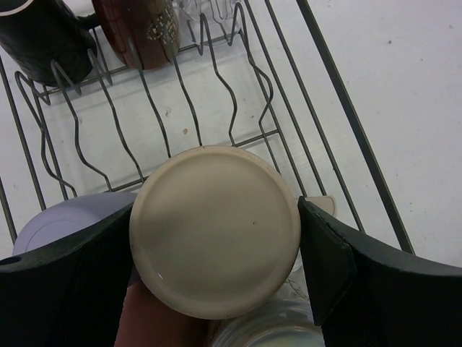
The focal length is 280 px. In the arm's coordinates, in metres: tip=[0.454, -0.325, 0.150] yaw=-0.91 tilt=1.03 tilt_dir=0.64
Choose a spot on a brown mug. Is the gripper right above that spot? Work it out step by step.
Brown mug: at (146, 22)
Going straight down, the gripper lands at: (219, 222)
Offset right in the image ≈ -0.058 m
Offset up in the image ≈ 0.154 m
Image right, in the arm's axes = (cos(yaw), sin(yaw)) = (cos(-0.91), sin(-0.91)) = (0.614, -0.790)
Image up, in the arm's axes = (-sin(yaw), cos(yaw)) = (0.790, 0.614)
Move = offset right × image right + offset up × image up = -0.058 × (0.614, -0.790) + 0.154 × (0.790, 0.614) = (0.086, 0.140) m
Target = tip + move = (0.454, -0.325) + (0.086, 0.140) = (0.540, -0.185) m
Length of the move = √(0.086² + 0.140²) = 0.164 m
Lined up (within 0.02 m)? 0.164 ≥ 0.02, so no
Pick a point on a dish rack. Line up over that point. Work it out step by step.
Dish rack: at (270, 135)
Going straight down, the gripper lands at: (219, 222)
Offset right in the image ≈ 0.051 m
Offset up in the image ≈ 0.091 m
Image right, in the arm's axes = (cos(yaw), sin(yaw)) = (cos(-0.91), sin(-0.91)) = (0.614, -0.790)
Image up, in the arm's axes = (-sin(yaw), cos(yaw)) = (0.790, 0.614)
Move = offset right × image right + offset up × image up = 0.051 × (0.614, -0.790) + 0.091 × (0.790, 0.614) = (0.103, 0.016) m
Target = tip + move = (0.454, -0.325) + (0.103, 0.016) = (0.557, -0.309) m
Length of the move = √(0.103² + 0.016²) = 0.104 m
Lined up before moving (within 0.02 m)? 0.104 ≥ 0.02, so no
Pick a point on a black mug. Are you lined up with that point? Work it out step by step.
Black mug: at (40, 32)
Going straight down, the gripper lands at: (219, 222)
Offset right in the image ≈ -0.134 m
Offset up in the image ≈ 0.140 m
Image right, in the arm's axes = (cos(yaw), sin(yaw)) = (cos(-0.91), sin(-0.91)) = (0.614, -0.790)
Image up, in the arm's axes = (-sin(yaw), cos(yaw)) = (0.790, 0.614)
Move = offset right × image right + offset up × image up = -0.134 × (0.614, -0.790) + 0.140 × (0.790, 0.614) = (0.028, 0.192) m
Target = tip + move = (0.454, -0.325) + (0.028, 0.192) = (0.482, -0.133) m
Length of the move = √(0.028² + 0.192²) = 0.194 m
Lined up (within 0.02 m)? 0.194 ≥ 0.02, so no
